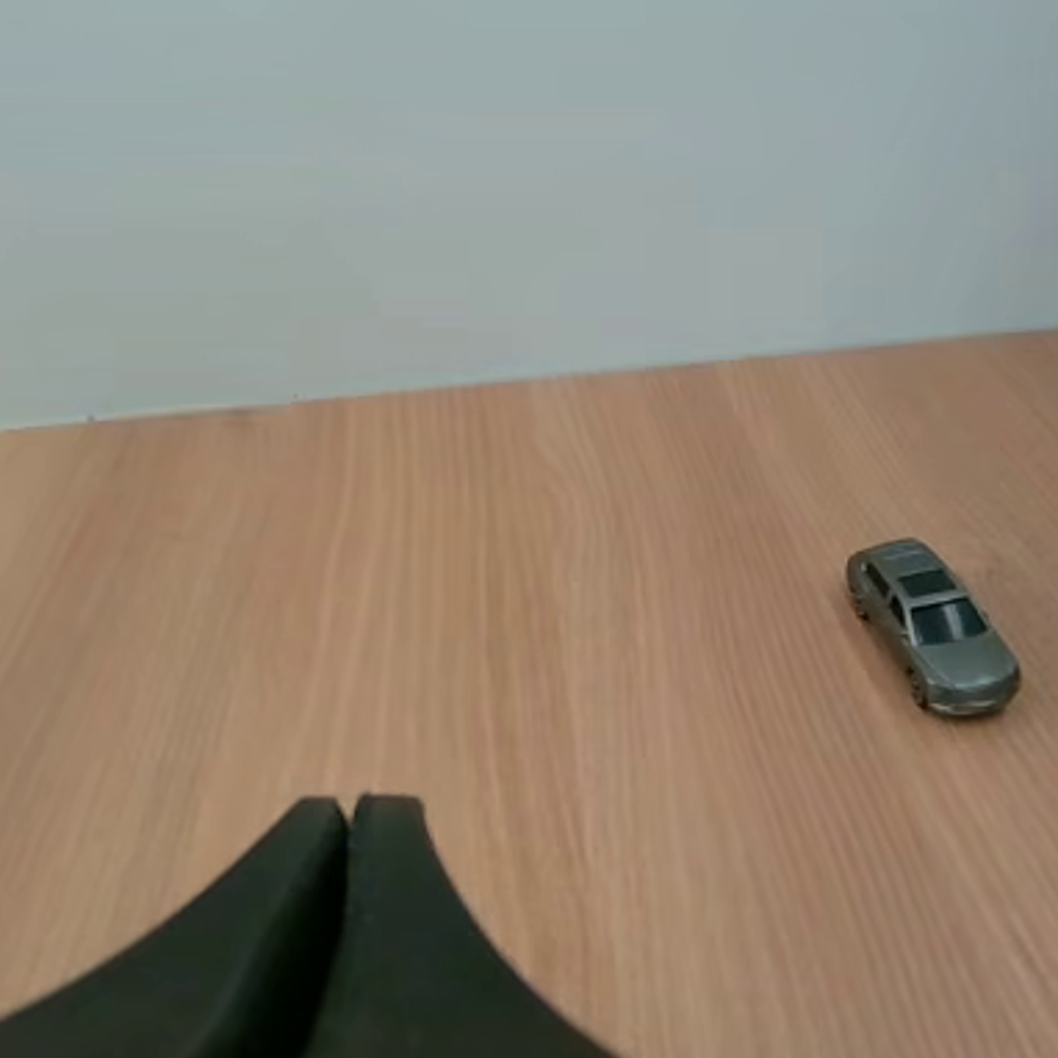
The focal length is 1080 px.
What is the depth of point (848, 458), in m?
0.406
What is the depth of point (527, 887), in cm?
26.2
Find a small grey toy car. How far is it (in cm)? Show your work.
Position in the image: (962, 674)
Edges: (893, 653), (972, 601)
Apparent span = sqrt((972 - 893)**2 + (653 - 601)**2) = 95 px
Actual span ~ 2.7 cm
Distance from the camera = focal length * actual span / apparent span = 1080 * 2.7 / 95 = 30.7 cm
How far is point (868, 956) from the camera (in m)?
0.238
